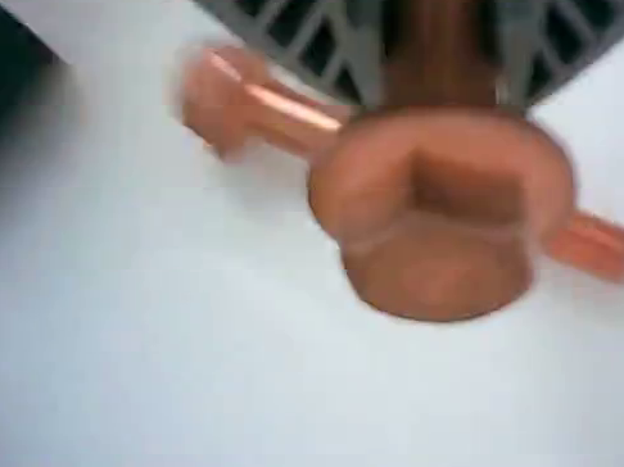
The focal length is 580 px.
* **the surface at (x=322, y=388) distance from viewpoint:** 23.7 cm
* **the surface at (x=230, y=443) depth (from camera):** 23.9 cm
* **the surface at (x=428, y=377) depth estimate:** 23.9 cm
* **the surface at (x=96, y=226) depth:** 21.9 cm
